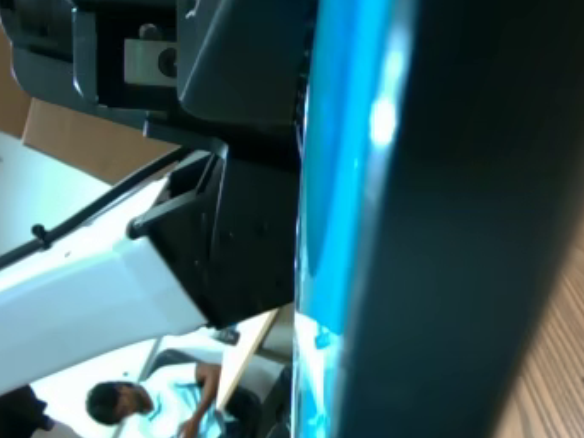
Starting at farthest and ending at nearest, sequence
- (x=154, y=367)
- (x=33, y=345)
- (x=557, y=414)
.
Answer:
(x=154, y=367) → (x=557, y=414) → (x=33, y=345)

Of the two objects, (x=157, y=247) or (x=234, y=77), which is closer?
(x=234, y=77)

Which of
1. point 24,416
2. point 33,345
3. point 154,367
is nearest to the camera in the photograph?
point 33,345

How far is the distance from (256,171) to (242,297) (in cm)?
5.4

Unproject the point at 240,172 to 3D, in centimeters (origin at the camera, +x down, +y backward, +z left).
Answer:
(-1.6, -19.2, 1.7)

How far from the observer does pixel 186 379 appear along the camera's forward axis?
110.59 inches

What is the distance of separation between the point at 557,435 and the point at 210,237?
349 mm

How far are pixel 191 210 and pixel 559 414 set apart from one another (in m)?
0.361

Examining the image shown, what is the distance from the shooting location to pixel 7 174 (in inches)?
94.23

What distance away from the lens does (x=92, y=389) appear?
113.29 inches

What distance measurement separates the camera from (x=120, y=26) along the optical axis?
12.0 cm

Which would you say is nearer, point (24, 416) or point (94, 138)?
point (24, 416)

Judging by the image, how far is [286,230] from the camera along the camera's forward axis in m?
0.200

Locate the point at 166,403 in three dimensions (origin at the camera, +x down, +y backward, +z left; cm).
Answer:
(94.7, -283.1, 64.2)

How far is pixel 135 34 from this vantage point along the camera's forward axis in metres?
0.121

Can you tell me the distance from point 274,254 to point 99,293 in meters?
0.080

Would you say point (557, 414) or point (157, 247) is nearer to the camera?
point (157, 247)

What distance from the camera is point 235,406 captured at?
2668mm

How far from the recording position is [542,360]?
459 mm

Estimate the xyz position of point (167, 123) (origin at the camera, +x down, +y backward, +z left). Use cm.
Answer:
(-3.2, -19.4, 4.2)

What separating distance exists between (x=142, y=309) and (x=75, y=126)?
703 mm

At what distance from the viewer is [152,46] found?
120 mm

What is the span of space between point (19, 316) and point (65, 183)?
2348 mm
